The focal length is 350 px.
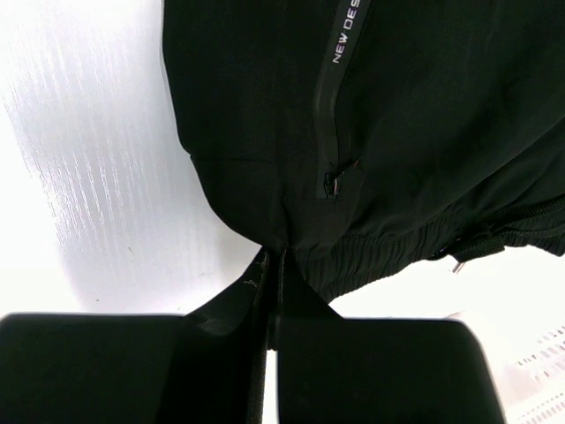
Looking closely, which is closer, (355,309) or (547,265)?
(355,309)

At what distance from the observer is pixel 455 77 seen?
0.573 feet

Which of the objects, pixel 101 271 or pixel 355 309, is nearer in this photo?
pixel 101 271

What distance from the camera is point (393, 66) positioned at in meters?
0.159

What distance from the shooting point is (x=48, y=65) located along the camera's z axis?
11.6cm

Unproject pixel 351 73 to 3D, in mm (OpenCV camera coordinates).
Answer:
(27, -61, 154)

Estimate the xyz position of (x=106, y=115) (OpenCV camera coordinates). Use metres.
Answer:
(-0.071, -0.036, 0.132)

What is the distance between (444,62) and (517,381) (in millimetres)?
271

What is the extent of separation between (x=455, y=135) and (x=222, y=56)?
0.138 meters

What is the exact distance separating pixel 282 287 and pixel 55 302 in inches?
5.75

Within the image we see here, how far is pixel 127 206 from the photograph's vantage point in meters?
0.159

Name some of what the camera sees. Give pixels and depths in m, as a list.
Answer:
- elastic waistband (415,243): 0.246 m

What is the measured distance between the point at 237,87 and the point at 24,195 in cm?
9.7

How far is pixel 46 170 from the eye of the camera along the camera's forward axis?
0.136m

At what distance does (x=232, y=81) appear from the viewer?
0.449ft

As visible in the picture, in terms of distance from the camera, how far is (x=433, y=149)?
0.197 m

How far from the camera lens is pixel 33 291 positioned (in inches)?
6.65

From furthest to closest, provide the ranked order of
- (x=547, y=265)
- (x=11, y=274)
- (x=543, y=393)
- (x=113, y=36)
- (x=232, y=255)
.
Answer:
(x=547, y=265) → (x=543, y=393) → (x=232, y=255) → (x=11, y=274) → (x=113, y=36)
